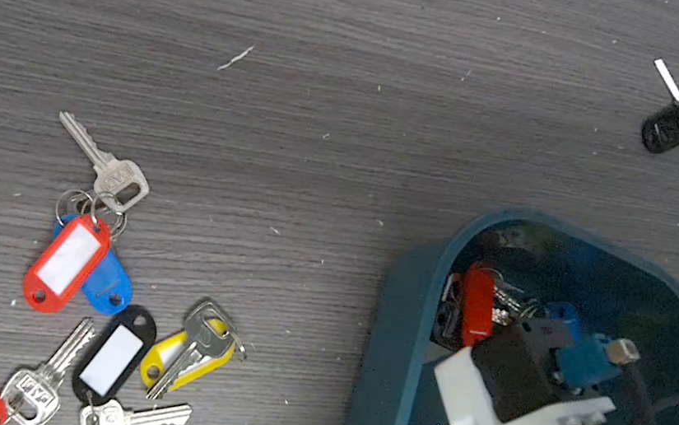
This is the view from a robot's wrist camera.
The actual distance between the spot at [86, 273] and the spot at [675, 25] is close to 41.4 centimetres.
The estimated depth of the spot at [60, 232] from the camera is 23.0 centimetres.
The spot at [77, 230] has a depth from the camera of 23.2 centimetres.
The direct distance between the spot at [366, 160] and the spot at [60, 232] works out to 16.7 centimetres.
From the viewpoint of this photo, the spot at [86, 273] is 23.1 centimetres away.
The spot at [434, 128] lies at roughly 34.0 centimetres from the camera.
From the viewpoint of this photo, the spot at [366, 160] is 31.8 centimetres away.
